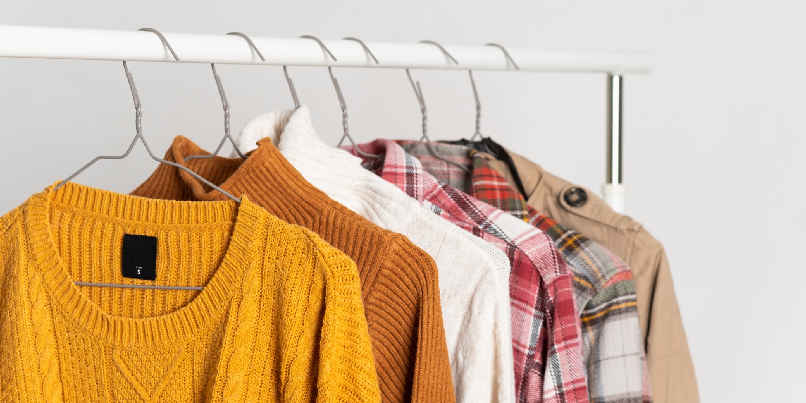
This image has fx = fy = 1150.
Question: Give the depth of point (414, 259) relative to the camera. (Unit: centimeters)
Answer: It's roughly 91.2 cm from the lens.

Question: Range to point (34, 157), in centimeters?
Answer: I'd say 168.1 cm.

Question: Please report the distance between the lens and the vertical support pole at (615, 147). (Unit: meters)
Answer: Around 1.251 m.

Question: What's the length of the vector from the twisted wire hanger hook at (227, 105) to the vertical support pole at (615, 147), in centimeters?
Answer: roughly 46.0 cm

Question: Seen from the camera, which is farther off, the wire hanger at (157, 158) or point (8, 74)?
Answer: Point (8, 74).

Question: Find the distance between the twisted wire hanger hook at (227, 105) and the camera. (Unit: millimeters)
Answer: The twisted wire hanger hook at (227, 105) sits about 1001 mm away.

